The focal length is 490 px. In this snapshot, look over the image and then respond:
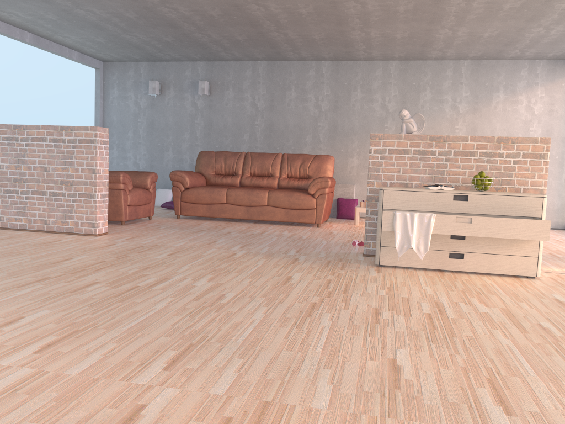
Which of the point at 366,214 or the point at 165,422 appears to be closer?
the point at 165,422

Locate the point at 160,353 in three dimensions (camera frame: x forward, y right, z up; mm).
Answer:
(1864, -465, -539)

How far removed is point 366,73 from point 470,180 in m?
4.12

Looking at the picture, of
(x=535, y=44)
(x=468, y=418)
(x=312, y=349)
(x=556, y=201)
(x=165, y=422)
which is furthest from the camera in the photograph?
(x=556, y=201)

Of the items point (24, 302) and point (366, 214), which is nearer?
point (24, 302)

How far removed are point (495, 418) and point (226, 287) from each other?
176 centimetres

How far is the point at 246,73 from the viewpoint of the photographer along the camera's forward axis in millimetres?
8048

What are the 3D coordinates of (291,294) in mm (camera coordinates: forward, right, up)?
(2831, 49, -477)

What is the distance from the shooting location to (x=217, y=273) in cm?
333

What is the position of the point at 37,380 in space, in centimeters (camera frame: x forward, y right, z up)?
(159, -80, -55)

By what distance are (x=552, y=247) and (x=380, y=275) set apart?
113 inches

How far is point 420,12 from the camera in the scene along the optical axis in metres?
5.28

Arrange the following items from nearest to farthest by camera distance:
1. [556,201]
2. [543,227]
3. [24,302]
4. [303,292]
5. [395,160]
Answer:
[24,302] → [303,292] → [543,227] → [395,160] → [556,201]

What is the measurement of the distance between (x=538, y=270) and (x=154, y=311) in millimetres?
2731

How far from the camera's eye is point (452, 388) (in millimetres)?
1661

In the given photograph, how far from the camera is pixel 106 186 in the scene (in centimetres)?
488

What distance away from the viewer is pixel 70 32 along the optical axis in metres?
6.71

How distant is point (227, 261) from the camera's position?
12.3 ft

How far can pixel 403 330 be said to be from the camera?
2.26 metres

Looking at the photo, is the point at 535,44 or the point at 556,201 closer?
the point at 535,44

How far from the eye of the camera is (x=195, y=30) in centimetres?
632

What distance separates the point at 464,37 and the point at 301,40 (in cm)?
208

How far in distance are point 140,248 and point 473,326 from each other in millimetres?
2825
